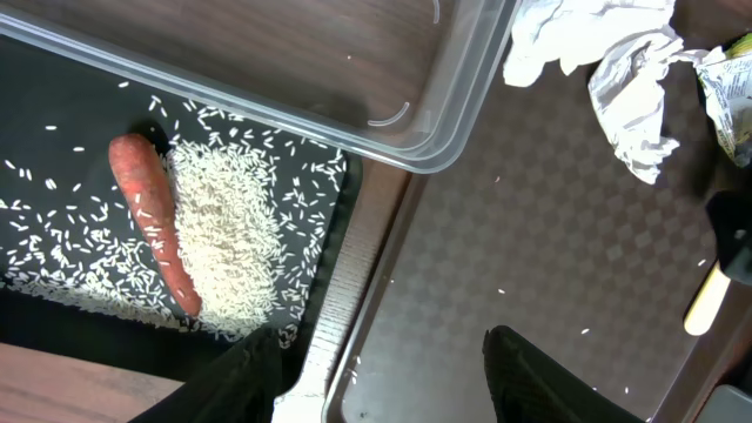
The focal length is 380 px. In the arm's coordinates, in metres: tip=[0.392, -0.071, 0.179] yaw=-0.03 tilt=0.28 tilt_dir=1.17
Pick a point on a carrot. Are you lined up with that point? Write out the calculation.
Carrot: at (134, 159)
Spot straight below the gripper: (351, 209)
Error right in the picture ≈ -0.133 m
Error up in the picture ≈ 0.037 m
Picture right, in the arm's axes = (cos(yaw), sin(yaw)) = (cos(-0.03), sin(-0.03)) = (1.000, -0.030)
Picture up, in the arm's axes = (-sin(yaw), cos(yaw)) = (0.030, 1.000)
Move = error right × picture right + error up × picture up = -0.133 × (1.000, -0.030) + 0.037 × (0.030, 1.000) = (-0.132, 0.041) m
New position = tip + move = (0.392, -0.071) + (-0.132, 0.041) = (0.260, -0.030) m
Length of the move = √((-0.132)² + 0.041²) = 0.138 m
Lined up (within 0.02 m)? 0.138 ≥ 0.02, so no
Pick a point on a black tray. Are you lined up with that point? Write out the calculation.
Black tray: at (61, 93)
Spot straight below the gripper: (351, 209)
Error right in the picture ≈ -0.185 m
Error up in the picture ≈ 0.077 m
Picture right, in the arm's axes = (cos(yaw), sin(yaw)) = (cos(-0.03), sin(-0.03)) = (1.000, -0.030)
Picture up, in the arm's axes = (-sin(yaw), cos(yaw)) = (0.030, 1.000)
Move = error right × picture right + error up × picture up = -0.185 × (1.000, -0.030) + 0.077 × (0.030, 1.000) = (-0.183, 0.083) m
New position = tip + move = (0.392, -0.071) + (-0.183, 0.083) = (0.209, 0.012) m
Length of the move = √((-0.183)² + 0.083²) = 0.201 m
Lined up (within 0.02 m)? 0.201 ≥ 0.02, so no
